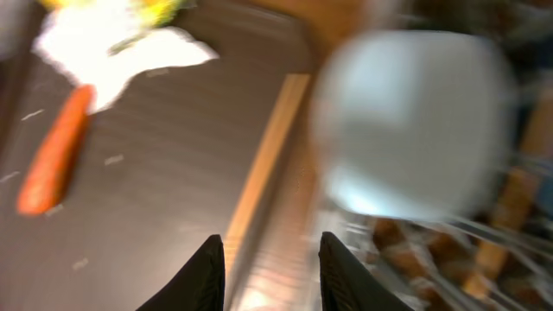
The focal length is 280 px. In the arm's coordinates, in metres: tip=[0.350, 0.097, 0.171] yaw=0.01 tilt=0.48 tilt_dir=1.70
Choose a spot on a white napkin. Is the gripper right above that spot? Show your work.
White napkin: at (83, 29)
Where the gripper would land: (285, 199)
Gap right in the image ≈ -0.188 m
Gap up in the image ≈ 0.156 m
Image right, in the arm's axes = (cos(yaw), sin(yaw)) = (cos(0.01), sin(0.01)) = (1.000, 0.010)
Image up, in the arm's axes = (-sin(yaw), cos(yaw)) = (-0.010, 1.000)
Move = gap right × image right + gap up × image up = -0.188 × (1.000, 0.010) + 0.156 × (-0.010, 1.000) = (-0.190, 0.154) m
New position = tip + move = (0.350, 0.097) + (-0.190, 0.154) = (0.160, 0.251) m
Distance to move = √((-0.190)² + 0.154²) = 0.245 m
Lined up (within 0.02 m)? 0.245 ≥ 0.02, so no
